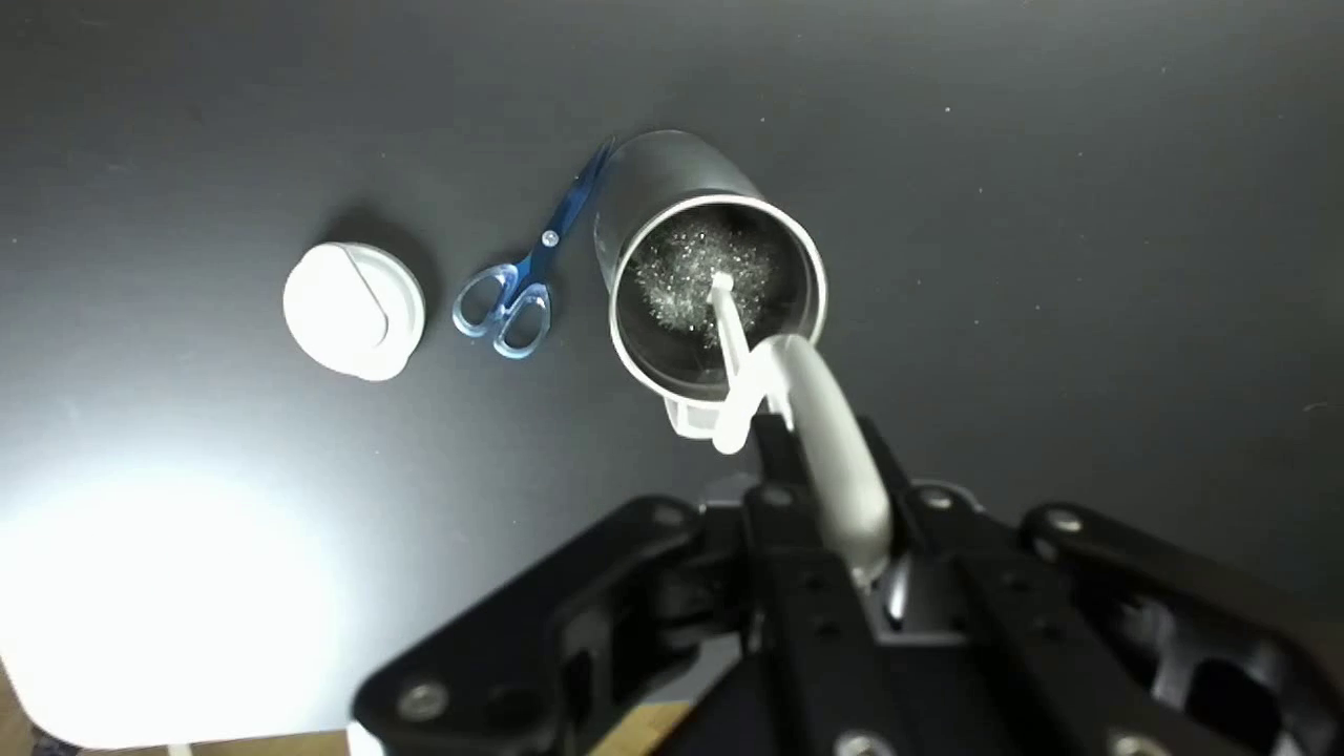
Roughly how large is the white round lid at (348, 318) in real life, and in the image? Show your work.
Real size ~ 8.8 cm
Opposite edges: (325, 366), (383, 250)
Size in pixels = sqrt((383 - 325)**2 + (366 - 250)**2) = 130 px
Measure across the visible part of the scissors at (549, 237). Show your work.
Real size ~ 15.0 cm
Opposite edges: (492, 329), (612, 137)
Size in pixels = sqrt((612 - 492)**2 + (329 - 137)**2) = 226 px
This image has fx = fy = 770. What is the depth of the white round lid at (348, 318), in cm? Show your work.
Distance from the camera = focal length * real size / size in pixels = 770 * 8.8 / 130 = 52.1 cm
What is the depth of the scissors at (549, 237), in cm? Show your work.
Distance from the camera = focal length * real size / size in pixels = 770 * 15.0 / 226 = 51.1 cm
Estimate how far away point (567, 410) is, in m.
0.56
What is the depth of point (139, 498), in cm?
55.3
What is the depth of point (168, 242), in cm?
48.6
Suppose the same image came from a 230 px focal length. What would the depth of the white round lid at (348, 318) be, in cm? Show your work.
Distance from the camera = focal length * real size / size in pixels = 230 * 8.8 / 130 = 15.6 cm
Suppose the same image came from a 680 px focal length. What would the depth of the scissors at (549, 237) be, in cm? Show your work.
Distance from the camera = focal length * real size / size in pixels = 680 * 15.0 / 226 = 45.1 cm
